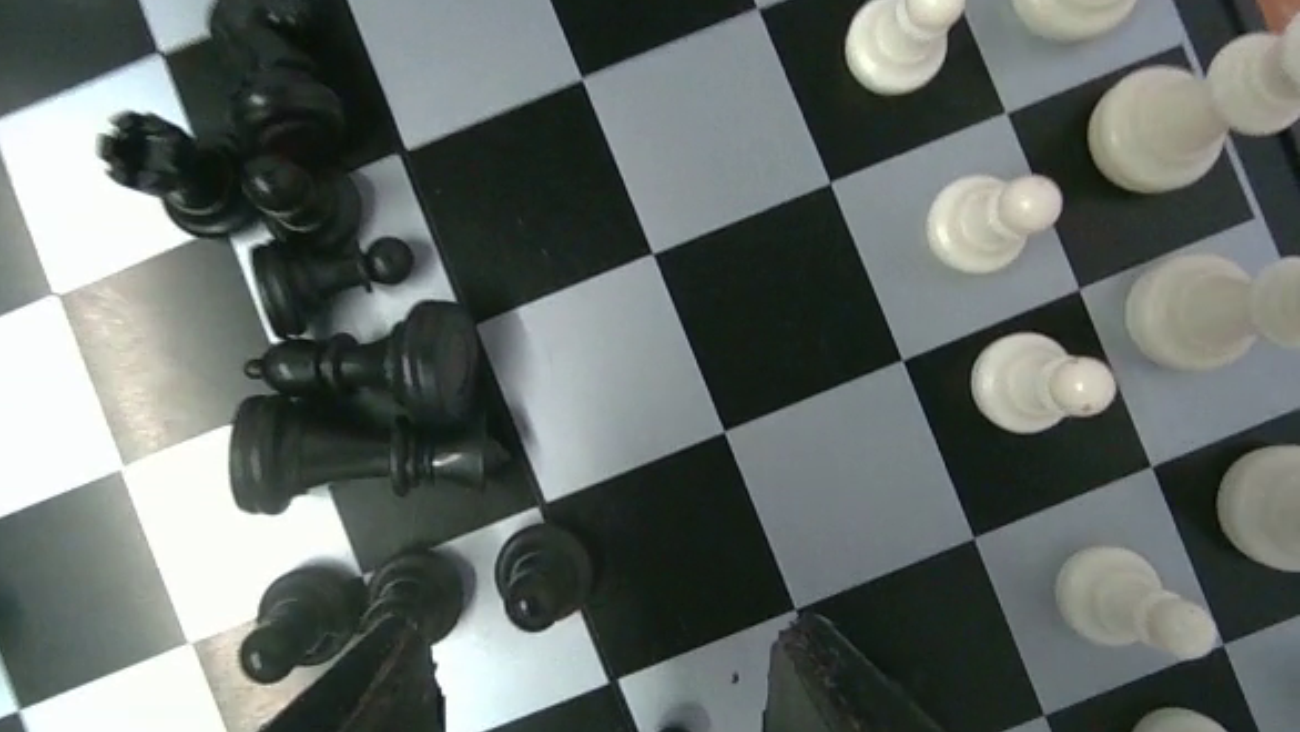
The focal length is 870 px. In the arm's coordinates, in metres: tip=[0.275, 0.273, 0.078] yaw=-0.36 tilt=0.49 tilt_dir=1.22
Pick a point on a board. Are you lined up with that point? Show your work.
Board: at (626, 154)
Spot straight below the gripper: (602, 576)
Gap right in the image ~ 0.004 m
Gap up in the image ~ 0.069 m
Image right, in the arm's axes = (cos(yaw), sin(yaw)) = (cos(-0.36), sin(-0.36)) = (0.936, -0.352)
Image up, in the arm's axes = (-sin(yaw), cos(yaw)) = (0.352, 0.936)
Move = gap right * image right + gap up * image up = 0.004 * (0.936, -0.352) + 0.069 * (0.352, 0.936) = (0.028, 0.063) m
Goal = tip + move = (0.275, 0.273) + (0.028, 0.063) = (0.303, 0.336) m
Length of the move = sqrt(0.028**2 + 0.063**2) = 0.069 m
Lined up (within 0.02 m)? 0.069 >= 0.02, so no
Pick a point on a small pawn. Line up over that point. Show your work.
Small pawn: at (897, 34)
Spot straight below the gripper: (602, 576)
Gap right in the image ~ 0.046 m
Gap up in the image ~ 0.086 m
Image right, in the arm's axes = (cos(yaw), sin(yaw)) = (cos(-0.36), sin(-0.36)) = (0.936, -0.352)
Image up, in the arm's axes = (-sin(yaw), cos(yaw)) = (0.352, 0.936)
Move = gap right * image right + gap up * image up = 0.046 * (0.936, -0.352) + 0.086 * (0.352, 0.936) = (0.073, 0.064) m
Goal = tip + move = (0.275, 0.273) + (0.073, 0.064) = (0.348, 0.337) m
Length of the move = sqrt(0.073**2 + 0.064**2) = 0.097 m
Lined up to begin with (within 0.02 m)? 0.097 >= 0.02, so no
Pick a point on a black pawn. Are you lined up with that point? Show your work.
Black pawn: at (311, 608)
Spot straight below the gripper: (602, 576)
Gap right in the image ~ -0.045 m
Gap up in the image ~ -0.004 m
Image right, in the arm's axes = (cos(yaw), sin(yaw)) = (cos(-0.36), sin(-0.36)) = (0.936, -0.352)
Image up, in the arm's axes = (-sin(yaw), cos(yaw)) = (0.352, 0.936)
Move = gap right * image right + gap up * image up = -0.045 * (0.936, -0.352) + (-0.004) * (0.352, 0.936) = (-0.044, 0.012) m
Goal = tip + move = (0.275, 0.273) + (-0.044, 0.012) = (0.231, 0.285) m
Length of the move = sqrt((-0.044)**2 + 0.012**2) = 0.046 m
Lined up (within 0.02 m)? 0.046 >= 0.02, so no
